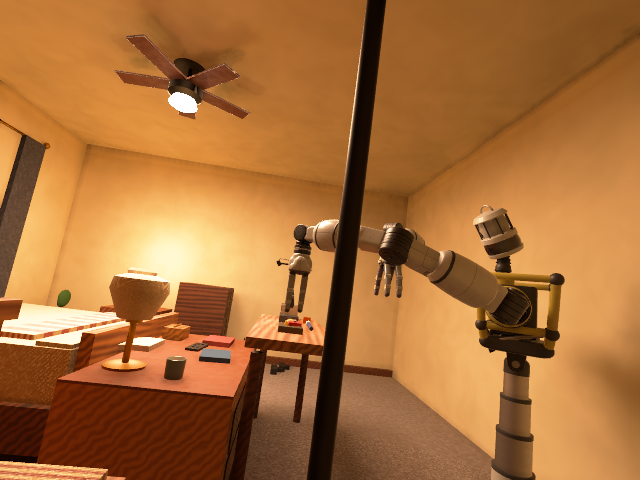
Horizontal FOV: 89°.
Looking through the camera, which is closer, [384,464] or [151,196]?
[384,464]

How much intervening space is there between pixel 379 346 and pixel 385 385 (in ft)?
2.199

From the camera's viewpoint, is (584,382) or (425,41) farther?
(425,41)

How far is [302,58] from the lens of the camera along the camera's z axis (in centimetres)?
238.1

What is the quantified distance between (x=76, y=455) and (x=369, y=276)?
3984 mm

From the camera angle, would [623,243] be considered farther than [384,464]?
No

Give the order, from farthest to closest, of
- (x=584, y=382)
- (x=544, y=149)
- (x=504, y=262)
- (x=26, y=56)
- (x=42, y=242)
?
1. (x=42, y=242)
2. (x=26, y=56)
3. (x=544, y=149)
4. (x=584, y=382)
5. (x=504, y=262)

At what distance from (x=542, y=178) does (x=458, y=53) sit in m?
1.080

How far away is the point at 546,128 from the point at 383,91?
4.065 feet

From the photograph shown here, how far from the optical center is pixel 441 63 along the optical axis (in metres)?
2.249

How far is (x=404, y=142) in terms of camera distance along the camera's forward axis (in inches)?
134.63

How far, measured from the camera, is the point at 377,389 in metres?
3.933

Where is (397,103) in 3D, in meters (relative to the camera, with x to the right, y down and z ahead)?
(0.655, -1.153, 2.767)

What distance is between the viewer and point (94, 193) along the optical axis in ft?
15.133

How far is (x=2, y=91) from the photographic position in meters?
3.283

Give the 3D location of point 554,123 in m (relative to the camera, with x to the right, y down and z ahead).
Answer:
(1.682, -0.836, 2.349)

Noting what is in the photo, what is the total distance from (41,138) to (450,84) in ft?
14.718

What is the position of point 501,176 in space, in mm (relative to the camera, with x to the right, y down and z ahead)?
(1591, -557, 2869)

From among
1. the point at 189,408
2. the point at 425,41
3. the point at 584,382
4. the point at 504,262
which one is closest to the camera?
the point at 189,408

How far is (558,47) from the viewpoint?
199.1 centimetres

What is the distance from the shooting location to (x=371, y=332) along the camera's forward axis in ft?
15.691

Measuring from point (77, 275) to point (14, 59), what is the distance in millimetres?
2660

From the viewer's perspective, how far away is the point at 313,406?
3.058m
